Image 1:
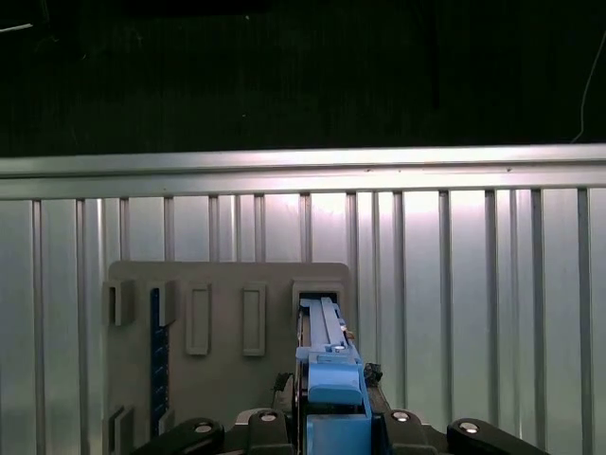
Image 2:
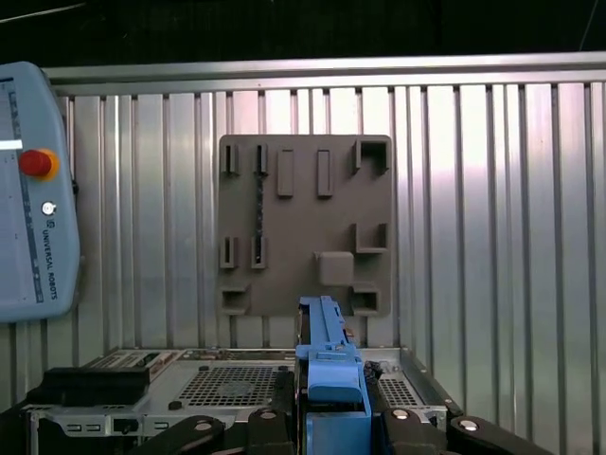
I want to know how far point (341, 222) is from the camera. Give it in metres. 0.444 metres
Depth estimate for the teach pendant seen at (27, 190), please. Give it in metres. 0.421 metres
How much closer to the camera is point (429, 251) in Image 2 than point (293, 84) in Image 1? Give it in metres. 0.679 metres
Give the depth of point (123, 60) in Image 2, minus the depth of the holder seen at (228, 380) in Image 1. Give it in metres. 0.969 metres
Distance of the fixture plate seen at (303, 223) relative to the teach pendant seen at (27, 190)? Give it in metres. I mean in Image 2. 0.316 metres
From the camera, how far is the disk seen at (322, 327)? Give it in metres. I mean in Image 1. 0.202 metres
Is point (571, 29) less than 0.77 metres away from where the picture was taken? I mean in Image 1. No
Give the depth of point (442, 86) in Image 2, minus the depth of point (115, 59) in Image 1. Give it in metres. -0.688 metres
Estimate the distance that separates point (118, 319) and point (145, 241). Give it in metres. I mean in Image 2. 0.102 metres
